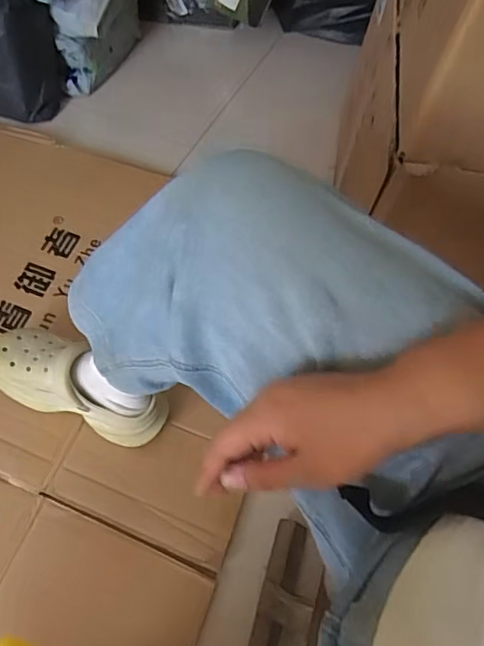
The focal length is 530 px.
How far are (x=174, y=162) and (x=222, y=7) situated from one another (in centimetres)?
39.4

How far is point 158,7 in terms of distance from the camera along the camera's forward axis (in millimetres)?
1289

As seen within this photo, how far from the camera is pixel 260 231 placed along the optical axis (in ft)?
1.200

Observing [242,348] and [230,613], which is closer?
[242,348]

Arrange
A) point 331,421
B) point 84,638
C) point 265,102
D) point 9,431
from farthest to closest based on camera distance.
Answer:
1. point 265,102
2. point 9,431
3. point 84,638
4. point 331,421

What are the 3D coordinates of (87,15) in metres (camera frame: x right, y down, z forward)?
(-0.322, -0.630, 1.048)

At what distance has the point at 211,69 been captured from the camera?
4.554 ft

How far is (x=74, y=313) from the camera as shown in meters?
0.652

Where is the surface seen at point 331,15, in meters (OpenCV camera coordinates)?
(0.196, -0.717, 1.295)

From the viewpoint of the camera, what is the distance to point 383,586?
12.44 inches

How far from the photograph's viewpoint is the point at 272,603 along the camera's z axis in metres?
0.674

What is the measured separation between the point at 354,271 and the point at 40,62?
3.212ft

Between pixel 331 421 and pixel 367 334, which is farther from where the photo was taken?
pixel 367 334

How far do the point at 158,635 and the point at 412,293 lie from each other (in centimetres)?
54.8

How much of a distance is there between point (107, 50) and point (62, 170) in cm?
33.8

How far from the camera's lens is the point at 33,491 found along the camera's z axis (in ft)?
2.346

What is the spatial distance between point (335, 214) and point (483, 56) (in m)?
0.275

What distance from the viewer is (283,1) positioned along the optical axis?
1247 mm

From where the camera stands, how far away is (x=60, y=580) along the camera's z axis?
671mm

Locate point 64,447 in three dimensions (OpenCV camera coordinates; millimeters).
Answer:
(-266, 185, 748)

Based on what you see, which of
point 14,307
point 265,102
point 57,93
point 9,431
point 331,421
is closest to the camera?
point 331,421

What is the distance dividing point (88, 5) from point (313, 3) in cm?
52.9

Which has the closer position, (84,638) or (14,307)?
(84,638)
